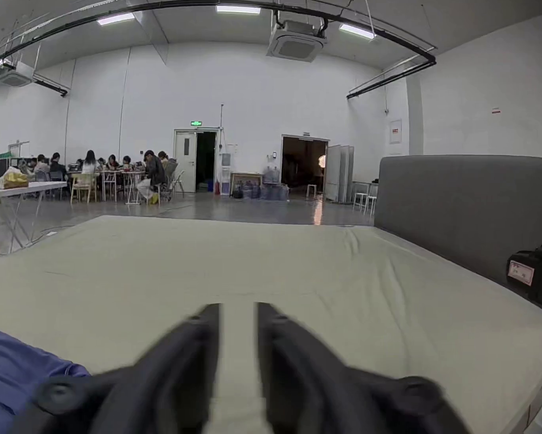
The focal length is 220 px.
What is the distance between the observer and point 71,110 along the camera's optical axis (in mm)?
5169

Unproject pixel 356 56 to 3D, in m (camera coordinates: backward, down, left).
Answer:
(-6.350, -5.538, -3.256)

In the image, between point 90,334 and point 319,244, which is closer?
point 90,334

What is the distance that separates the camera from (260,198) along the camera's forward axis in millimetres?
6530

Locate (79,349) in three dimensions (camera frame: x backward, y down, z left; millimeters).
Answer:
(-268, 262, 345)

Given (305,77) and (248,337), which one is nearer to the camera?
(248,337)

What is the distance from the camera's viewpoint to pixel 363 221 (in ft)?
14.95

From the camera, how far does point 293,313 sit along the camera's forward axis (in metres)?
0.53

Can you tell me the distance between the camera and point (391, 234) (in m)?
1.35

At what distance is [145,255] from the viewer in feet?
2.48

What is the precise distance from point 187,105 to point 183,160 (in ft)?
5.87

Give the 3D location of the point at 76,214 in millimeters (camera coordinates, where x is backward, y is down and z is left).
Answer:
(-3046, -14, 3511)

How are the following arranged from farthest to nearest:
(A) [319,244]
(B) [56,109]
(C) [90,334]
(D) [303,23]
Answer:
(B) [56,109]
(D) [303,23]
(A) [319,244]
(C) [90,334]

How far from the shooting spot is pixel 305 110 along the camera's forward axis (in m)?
6.94

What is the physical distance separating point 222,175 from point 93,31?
6.46 meters

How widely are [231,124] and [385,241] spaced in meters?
6.48

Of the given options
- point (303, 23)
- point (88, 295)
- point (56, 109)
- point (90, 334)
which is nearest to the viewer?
point (90, 334)

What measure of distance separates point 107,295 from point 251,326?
0.39 meters

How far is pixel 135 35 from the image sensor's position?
15.078 feet

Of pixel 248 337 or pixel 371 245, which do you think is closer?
pixel 248 337

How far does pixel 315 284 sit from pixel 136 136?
7.46m

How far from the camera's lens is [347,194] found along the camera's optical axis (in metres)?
6.73

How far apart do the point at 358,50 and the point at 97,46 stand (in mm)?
8959
